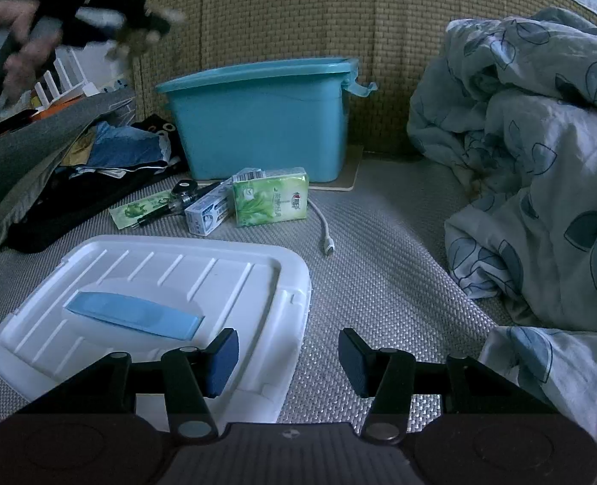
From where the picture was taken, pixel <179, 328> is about 20 centimeters away.
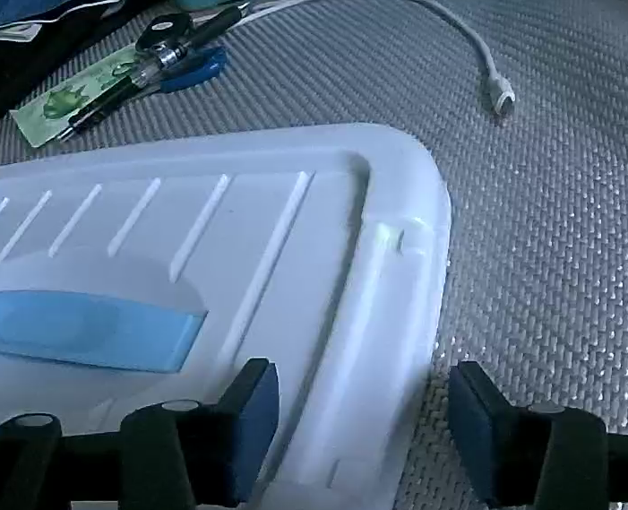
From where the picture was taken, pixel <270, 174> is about 24 centimeters away.
